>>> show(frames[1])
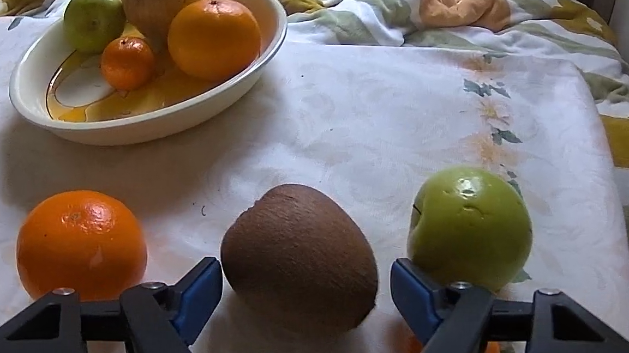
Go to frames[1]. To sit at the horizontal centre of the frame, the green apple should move left.
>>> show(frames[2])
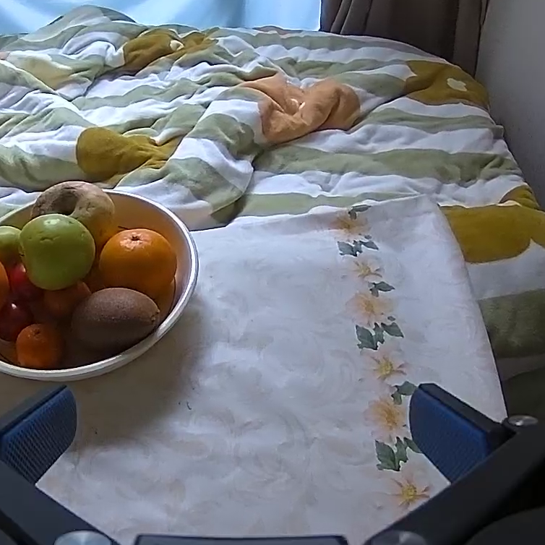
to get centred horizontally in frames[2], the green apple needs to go right.
